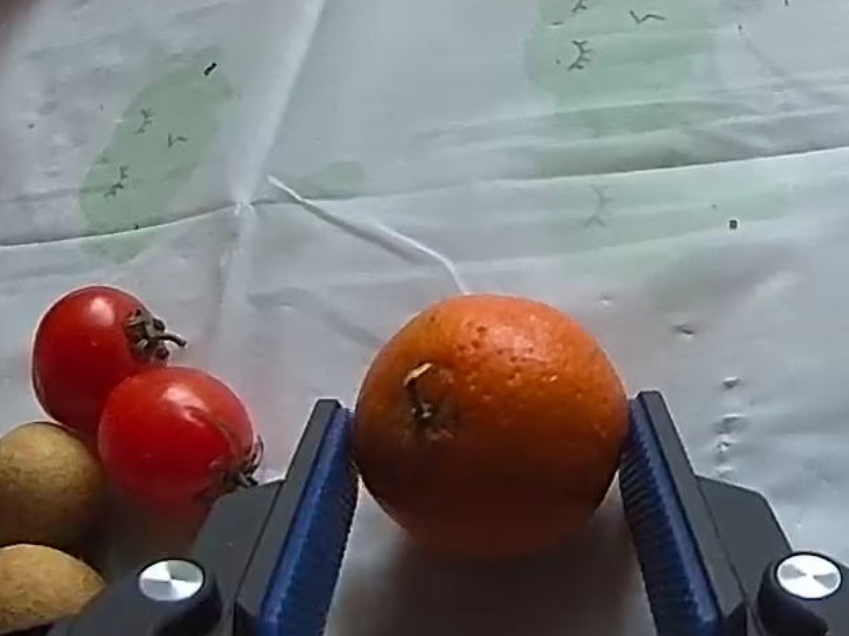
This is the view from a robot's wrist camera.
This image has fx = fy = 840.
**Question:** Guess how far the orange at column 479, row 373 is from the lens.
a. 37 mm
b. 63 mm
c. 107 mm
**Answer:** c

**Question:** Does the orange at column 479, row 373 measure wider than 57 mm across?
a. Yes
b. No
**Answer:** b

